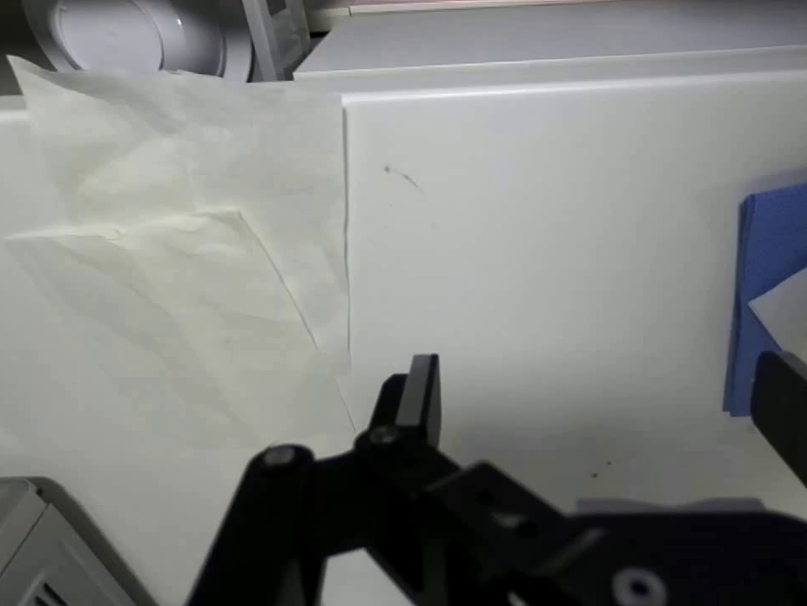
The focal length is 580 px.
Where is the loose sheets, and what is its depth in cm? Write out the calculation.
Pixel: (194, 279)
Opposite edges: (14, 251), (344, 254)
Size in the image = √((344 − 14)² + (254 − 251)²) = 330 px
Real size ≈ 19.2 cm
Distance = focal length × real size / size in the image = 580 × 19.2 / 330 = 33.7 cm
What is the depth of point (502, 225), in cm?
32.8
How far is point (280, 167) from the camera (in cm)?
30.3
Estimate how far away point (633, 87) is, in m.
0.284
